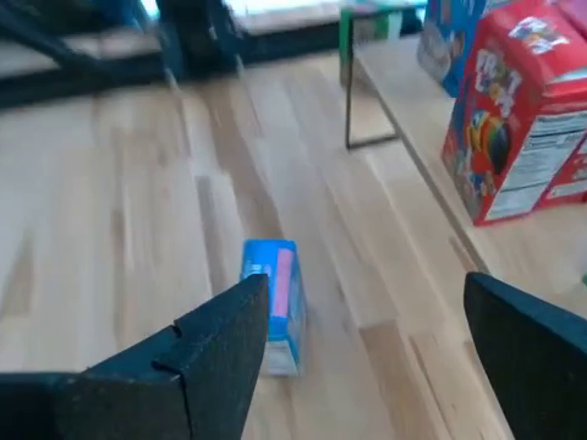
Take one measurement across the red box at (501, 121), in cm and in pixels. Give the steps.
True size ≈ 12.3 cm
Edge pixels: (456, 185), (570, 26)
Apparent size = sqrt((570 - 456)^2 + (185 - 26)^2) = 196 px
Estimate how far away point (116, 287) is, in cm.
41.9
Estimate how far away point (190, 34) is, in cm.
58.9
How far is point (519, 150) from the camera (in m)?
0.220
